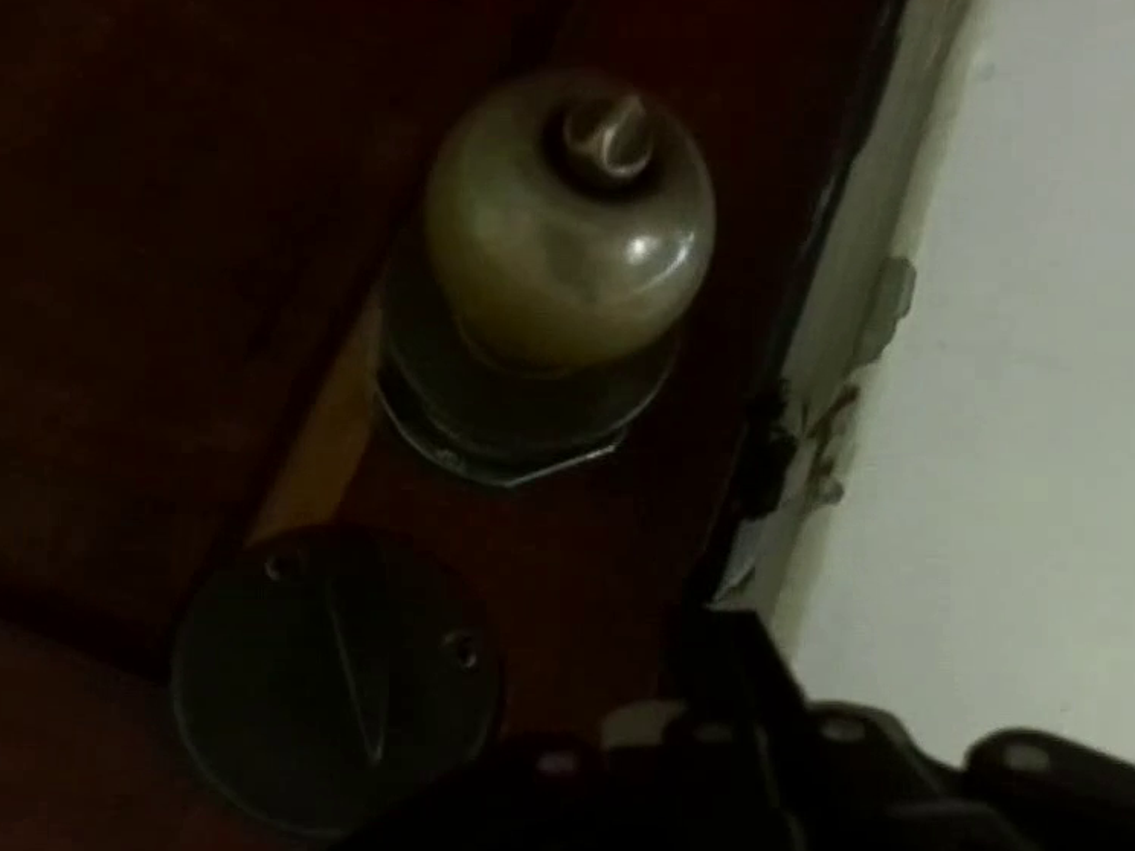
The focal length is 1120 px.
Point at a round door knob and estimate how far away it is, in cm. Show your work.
Position in the image: (568, 197)
Endpoints: (538, 75), (600, 364)
Size in pixels = √((600 − 538)² + (364 − 75)²) = 296 px
Physical size ≈ 5.1 cm
Depth = focal length × physical size / size in pixels = 1120 × 5.1 / 296 = 19.3 cm
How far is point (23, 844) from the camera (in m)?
0.20
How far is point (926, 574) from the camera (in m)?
0.22
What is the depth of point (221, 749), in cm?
20.8
